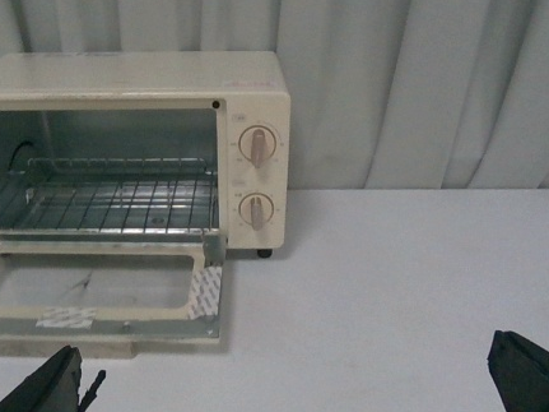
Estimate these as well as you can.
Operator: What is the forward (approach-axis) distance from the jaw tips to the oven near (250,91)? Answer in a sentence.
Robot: Moving straight along its axis, the tool tip reaches the level of the oven near (250,91) after 16.5 in.
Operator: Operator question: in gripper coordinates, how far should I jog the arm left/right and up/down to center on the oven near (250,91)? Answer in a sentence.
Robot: To line the gripper up with the oven near (250,91) in its own frame, it should move 0.6 in right and 2.2 in down.
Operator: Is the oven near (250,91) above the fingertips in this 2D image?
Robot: Yes.
